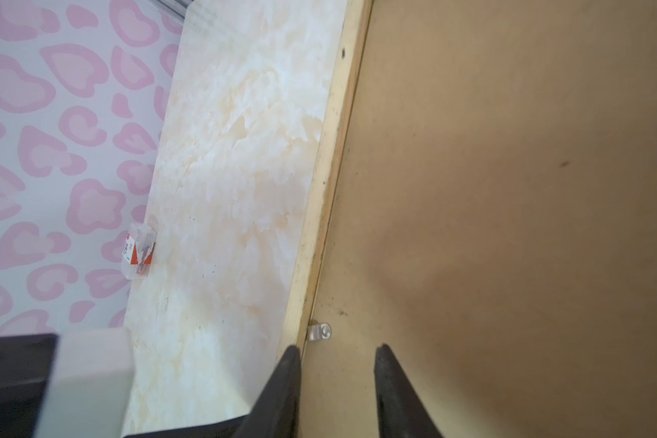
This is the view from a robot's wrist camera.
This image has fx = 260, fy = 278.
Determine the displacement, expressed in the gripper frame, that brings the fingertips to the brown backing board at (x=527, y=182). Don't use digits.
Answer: seven centimetres to the right; five centimetres up; three centimetres forward
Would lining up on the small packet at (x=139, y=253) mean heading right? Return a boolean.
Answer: false
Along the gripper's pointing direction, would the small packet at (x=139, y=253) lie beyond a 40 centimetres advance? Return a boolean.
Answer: false
